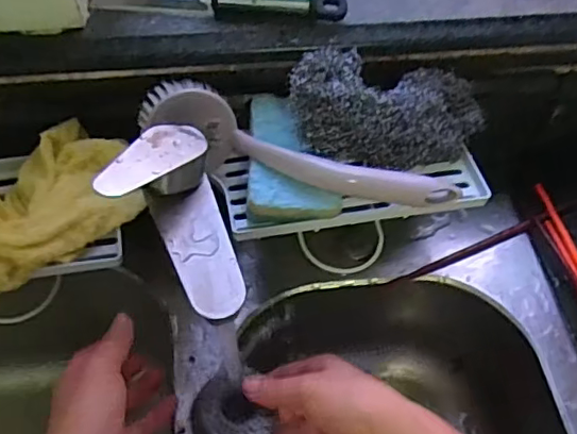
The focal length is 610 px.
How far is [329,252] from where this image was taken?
0.542 m

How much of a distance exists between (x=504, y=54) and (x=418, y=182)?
0.148 meters

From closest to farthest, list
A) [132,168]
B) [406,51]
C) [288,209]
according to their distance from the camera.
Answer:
[132,168] → [288,209] → [406,51]

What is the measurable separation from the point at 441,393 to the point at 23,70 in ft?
1.553

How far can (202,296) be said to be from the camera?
383 millimetres

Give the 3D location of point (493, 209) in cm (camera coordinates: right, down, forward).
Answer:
(19.4, -0.8, 57.1)

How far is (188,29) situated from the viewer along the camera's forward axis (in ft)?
1.523

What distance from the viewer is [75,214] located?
436 mm

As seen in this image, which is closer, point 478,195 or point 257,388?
point 257,388

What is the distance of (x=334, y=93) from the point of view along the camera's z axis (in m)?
0.445

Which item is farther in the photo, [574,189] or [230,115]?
[574,189]

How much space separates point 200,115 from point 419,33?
185mm

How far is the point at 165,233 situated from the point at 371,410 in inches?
6.91

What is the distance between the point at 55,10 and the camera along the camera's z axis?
44.4 centimetres

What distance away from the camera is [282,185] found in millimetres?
443

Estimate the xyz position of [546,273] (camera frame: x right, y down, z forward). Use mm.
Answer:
(229, 50, 534)

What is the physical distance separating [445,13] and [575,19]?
106 millimetres

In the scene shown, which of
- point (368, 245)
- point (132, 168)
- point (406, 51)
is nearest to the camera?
point (132, 168)

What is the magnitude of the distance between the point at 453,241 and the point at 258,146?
211 millimetres

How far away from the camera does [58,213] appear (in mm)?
436

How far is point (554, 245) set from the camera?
0.541m

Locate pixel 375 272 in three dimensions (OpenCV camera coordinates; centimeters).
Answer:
(7.7, 4.9, 53.5)
